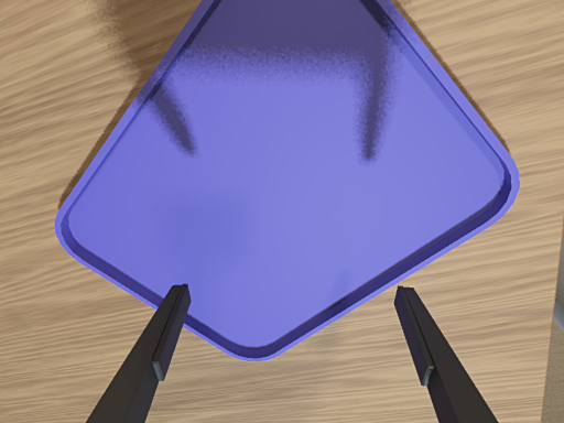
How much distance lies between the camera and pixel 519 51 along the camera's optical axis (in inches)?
5.81

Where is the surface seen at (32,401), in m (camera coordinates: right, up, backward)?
(-0.248, -0.189, -0.336)

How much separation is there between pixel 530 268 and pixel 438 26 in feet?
0.51

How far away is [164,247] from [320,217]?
10.1 cm

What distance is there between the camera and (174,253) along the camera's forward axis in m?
0.22

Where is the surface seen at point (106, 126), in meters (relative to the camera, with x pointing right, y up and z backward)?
(-0.093, 0.045, -0.180)

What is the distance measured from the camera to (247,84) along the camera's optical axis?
160 millimetres

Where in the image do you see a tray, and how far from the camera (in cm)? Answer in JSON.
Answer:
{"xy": [285, 171], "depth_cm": 18.2}

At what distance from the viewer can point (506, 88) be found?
156 millimetres

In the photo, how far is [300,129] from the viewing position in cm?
17.0

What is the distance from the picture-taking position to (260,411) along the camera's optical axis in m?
0.32

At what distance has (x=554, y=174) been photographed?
176 mm

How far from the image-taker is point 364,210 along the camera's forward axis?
19.2 centimetres

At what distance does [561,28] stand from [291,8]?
0.11 meters

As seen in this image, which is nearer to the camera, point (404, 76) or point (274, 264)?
point (404, 76)

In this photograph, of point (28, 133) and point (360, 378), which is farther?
point (360, 378)

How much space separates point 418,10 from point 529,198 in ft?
0.38

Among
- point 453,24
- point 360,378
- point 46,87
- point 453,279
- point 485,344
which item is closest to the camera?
point 453,24
